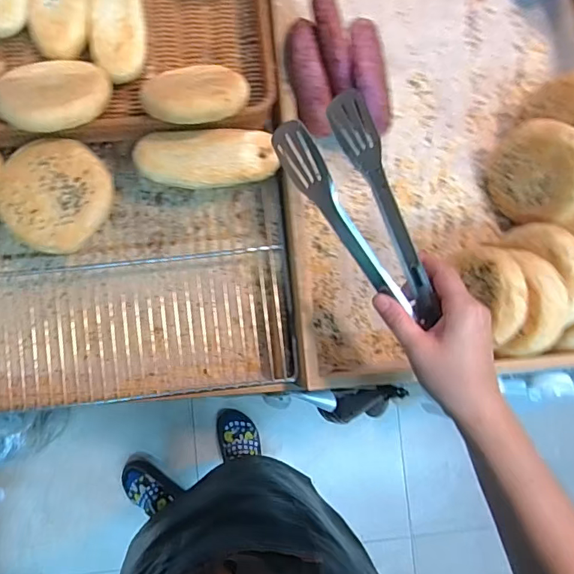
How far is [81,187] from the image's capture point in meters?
0.477

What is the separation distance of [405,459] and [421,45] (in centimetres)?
113.1

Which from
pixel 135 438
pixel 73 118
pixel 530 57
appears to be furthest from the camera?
pixel 135 438

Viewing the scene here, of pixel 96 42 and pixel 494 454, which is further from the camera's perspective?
pixel 96 42

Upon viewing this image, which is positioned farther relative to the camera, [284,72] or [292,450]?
[292,450]

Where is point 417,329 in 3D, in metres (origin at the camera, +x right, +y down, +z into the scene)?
(0.103, 0.036, 0.387)

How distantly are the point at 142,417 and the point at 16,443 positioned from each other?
391 millimetres

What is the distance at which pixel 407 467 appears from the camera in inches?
54.70

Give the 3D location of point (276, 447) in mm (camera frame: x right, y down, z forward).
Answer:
(-38, 487, 1359)

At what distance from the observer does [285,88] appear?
523mm

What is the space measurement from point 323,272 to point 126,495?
1.028m

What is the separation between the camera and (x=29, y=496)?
1.217 meters

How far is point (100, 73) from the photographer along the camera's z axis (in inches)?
19.35

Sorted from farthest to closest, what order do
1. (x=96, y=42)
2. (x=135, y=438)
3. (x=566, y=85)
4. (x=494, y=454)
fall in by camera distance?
1. (x=135, y=438)
2. (x=566, y=85)
3. (x=96, y=42)
4. (x=494, y=454)

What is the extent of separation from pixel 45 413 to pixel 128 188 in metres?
0.789

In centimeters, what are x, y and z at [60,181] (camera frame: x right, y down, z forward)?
(-23.8, -10.8, 47.3)

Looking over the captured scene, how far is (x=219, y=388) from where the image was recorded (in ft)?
1.635

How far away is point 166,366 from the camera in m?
0.542

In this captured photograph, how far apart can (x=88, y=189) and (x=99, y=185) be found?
13 mm

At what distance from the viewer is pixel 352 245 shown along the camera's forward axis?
15.52 inches

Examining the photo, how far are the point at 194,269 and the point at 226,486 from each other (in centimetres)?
42.9

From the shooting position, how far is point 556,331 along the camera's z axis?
1.640 feet

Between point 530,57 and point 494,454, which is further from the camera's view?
point 530,57
